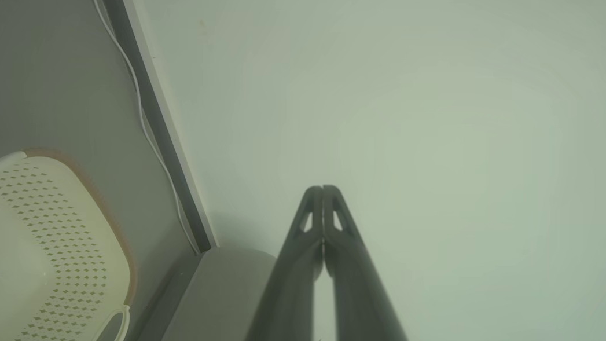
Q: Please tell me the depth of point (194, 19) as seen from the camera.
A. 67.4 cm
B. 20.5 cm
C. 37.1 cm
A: A
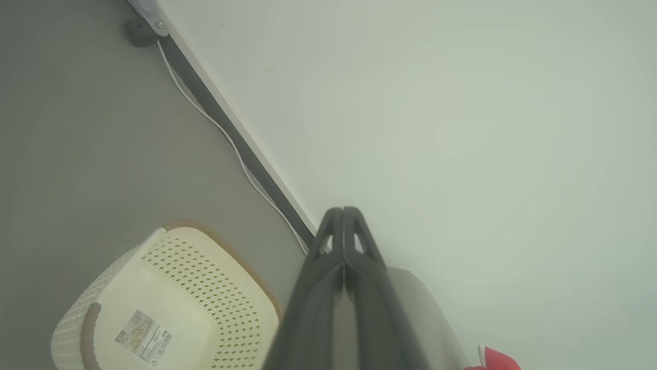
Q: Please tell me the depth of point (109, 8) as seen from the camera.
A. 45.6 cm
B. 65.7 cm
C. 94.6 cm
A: B
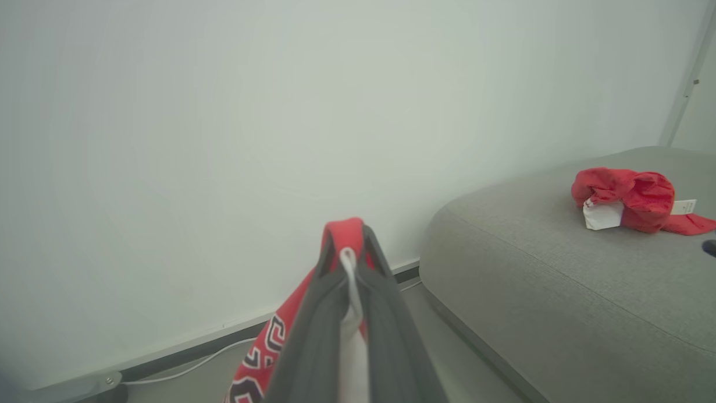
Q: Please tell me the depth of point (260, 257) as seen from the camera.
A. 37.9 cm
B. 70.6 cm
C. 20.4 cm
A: B
